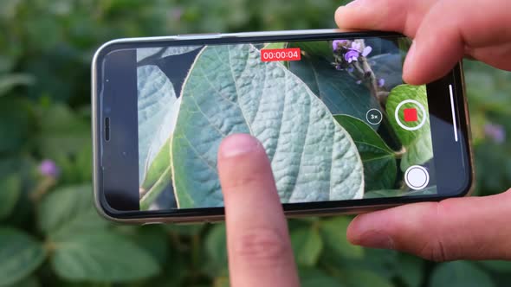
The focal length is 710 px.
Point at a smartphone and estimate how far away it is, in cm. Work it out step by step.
Pixel: (284, 108)
Endpoints: (94, 121), (466, 126)
Apparent size = √((466 − 94)² + (126 − 121)²) = 372 px
Physical size ≈ 14.4 cm
Distance from the camera = focal length × physical size / apparent size = 710 × 14.4 / 372 = 27.5 cm
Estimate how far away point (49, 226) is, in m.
0.316
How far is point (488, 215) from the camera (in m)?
0.247
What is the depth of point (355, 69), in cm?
28.0
